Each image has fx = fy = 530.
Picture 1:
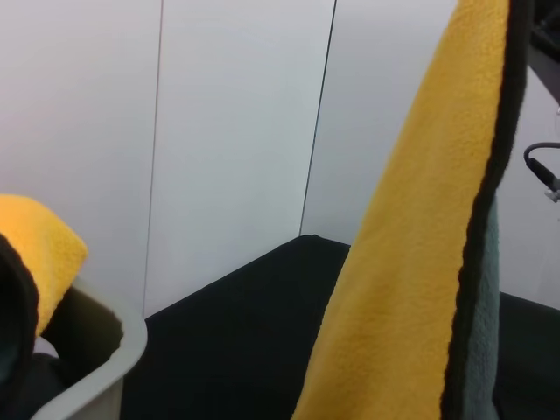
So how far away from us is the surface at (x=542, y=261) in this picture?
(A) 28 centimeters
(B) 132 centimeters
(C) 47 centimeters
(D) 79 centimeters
D
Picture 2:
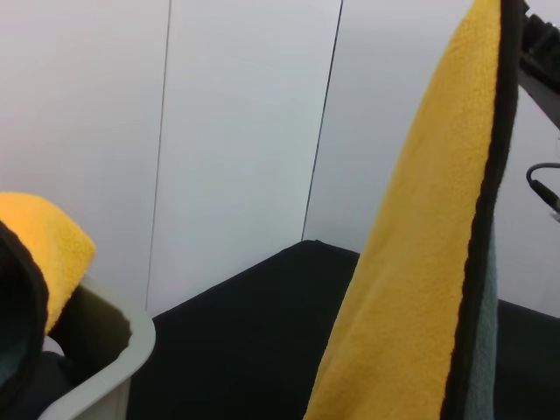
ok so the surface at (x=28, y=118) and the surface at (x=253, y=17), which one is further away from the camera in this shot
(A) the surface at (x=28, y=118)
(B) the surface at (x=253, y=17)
B
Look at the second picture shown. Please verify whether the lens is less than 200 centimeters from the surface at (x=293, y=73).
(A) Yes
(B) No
A
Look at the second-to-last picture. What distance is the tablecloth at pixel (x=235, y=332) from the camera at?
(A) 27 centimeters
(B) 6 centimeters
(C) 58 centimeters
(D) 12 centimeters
C
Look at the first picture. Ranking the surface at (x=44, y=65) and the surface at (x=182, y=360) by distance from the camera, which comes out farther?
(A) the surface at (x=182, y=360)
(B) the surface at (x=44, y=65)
A
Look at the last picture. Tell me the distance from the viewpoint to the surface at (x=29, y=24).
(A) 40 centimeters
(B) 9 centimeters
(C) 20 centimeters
A
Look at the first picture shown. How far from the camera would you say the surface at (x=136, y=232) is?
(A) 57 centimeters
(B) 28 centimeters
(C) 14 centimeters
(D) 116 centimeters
A
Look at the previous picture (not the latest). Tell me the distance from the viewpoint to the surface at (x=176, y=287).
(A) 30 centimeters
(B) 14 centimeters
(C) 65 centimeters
C
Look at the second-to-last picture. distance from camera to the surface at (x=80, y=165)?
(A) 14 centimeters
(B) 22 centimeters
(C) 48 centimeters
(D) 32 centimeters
C
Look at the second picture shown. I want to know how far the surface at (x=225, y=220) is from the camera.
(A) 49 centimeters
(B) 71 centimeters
B
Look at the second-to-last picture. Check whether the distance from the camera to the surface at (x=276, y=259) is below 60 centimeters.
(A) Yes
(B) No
B
